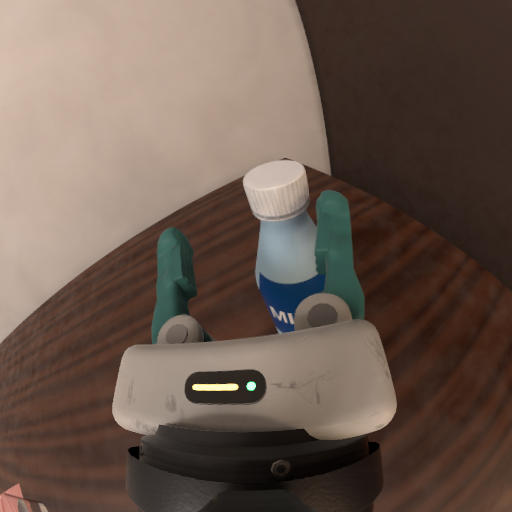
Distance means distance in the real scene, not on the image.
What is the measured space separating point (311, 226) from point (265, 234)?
30mm

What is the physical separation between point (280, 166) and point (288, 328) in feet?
0.439

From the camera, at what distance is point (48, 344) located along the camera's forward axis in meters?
0.375

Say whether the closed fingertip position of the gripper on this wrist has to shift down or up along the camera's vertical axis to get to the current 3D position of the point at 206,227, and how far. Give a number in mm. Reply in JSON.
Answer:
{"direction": "up", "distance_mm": 48}

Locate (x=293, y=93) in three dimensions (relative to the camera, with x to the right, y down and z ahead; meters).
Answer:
(0.135, -0.584, 0.647)

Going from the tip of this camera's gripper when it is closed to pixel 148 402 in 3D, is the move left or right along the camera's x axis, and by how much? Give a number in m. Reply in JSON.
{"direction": "left", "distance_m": 0.023}

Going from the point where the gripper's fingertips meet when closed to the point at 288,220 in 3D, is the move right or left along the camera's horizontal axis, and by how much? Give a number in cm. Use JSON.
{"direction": "right", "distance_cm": 2.2}

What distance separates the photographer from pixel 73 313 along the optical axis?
16.92 inches

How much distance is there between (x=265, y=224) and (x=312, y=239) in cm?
3.2

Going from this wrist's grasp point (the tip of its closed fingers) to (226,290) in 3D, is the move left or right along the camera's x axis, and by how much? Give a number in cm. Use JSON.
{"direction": "left", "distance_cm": 4.5}

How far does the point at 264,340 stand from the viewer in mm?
49

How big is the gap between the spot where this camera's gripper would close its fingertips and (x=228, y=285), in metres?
0.256

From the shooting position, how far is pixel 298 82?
62.6cm

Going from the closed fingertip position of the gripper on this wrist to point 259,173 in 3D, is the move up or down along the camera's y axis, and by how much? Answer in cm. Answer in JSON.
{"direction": "up", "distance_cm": 2.9}

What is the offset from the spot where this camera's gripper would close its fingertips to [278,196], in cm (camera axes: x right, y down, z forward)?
(1.5, -1.2, -1.2)

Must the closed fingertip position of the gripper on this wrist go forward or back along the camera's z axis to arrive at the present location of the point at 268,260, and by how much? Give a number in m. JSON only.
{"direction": "forward", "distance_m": 0.024}

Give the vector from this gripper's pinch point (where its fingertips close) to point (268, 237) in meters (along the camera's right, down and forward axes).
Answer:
(0.011, 0.007, 0.016)

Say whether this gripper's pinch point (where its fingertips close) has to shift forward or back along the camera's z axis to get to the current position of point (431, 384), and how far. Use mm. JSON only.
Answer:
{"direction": "forward", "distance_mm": 50}

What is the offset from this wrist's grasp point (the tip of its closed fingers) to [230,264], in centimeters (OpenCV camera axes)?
(-4.2, 3.3, 27.7)

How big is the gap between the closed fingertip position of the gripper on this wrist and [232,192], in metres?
0.500
